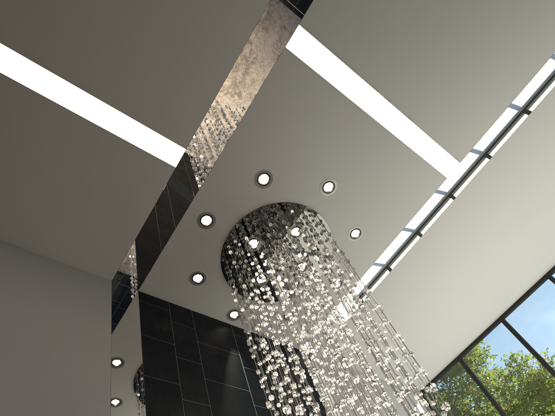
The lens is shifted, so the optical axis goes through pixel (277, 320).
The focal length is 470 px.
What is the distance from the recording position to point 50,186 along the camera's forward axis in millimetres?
4178

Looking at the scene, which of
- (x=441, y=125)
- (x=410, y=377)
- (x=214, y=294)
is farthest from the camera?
(x=214, y=294)

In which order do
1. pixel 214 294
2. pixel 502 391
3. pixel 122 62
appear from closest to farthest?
pixel 122 62
pixel 214 294
pixel 502 391

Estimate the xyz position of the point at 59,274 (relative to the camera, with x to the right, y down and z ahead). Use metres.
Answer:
(-2.10, -0.44, 4.51)

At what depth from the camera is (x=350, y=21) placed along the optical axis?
3.95 metres

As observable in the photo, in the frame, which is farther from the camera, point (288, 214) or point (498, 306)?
point (498, 306)

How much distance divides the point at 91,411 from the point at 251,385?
1889 mm

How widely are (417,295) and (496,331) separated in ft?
5.48

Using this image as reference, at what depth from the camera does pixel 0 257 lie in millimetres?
4195

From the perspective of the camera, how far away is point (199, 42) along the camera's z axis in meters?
3.77

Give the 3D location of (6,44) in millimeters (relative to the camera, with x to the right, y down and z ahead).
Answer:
(-2005, -2045, 3461)

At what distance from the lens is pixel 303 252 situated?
499 cm

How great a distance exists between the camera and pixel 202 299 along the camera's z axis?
5410mm

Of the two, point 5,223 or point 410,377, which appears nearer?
point 410,377

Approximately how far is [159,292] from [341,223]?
7.14 feet

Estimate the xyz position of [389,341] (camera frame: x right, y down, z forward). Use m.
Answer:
(1.61, 0.31, 6.74)

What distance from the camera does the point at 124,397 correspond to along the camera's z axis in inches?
151

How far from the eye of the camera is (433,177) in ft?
16.9

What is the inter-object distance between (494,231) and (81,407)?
5153mm

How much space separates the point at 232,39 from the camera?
3.81 m

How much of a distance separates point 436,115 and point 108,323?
3823 mm

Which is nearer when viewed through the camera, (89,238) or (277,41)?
(277,41)

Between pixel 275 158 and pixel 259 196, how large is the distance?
16.4 inches
